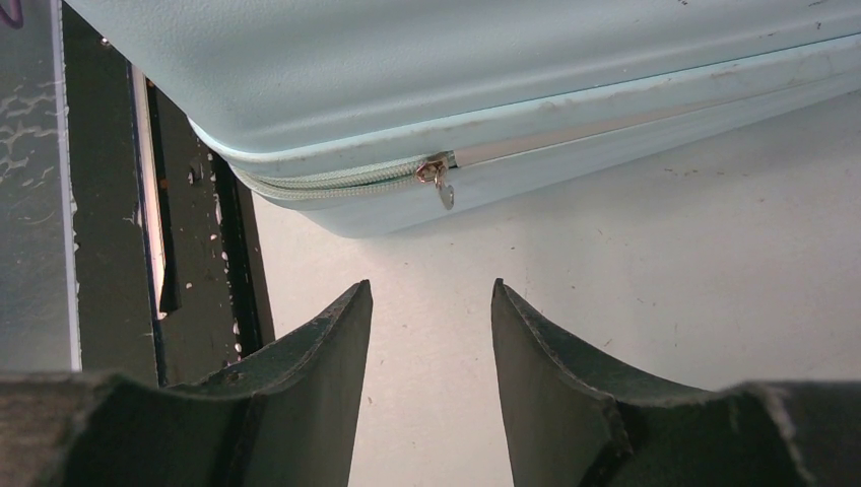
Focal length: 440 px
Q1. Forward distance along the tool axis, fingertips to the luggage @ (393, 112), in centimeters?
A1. 4.3

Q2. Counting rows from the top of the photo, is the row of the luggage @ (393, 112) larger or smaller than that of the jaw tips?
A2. smaller

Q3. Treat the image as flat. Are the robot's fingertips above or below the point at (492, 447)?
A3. above

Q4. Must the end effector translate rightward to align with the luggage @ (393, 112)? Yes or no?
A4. no

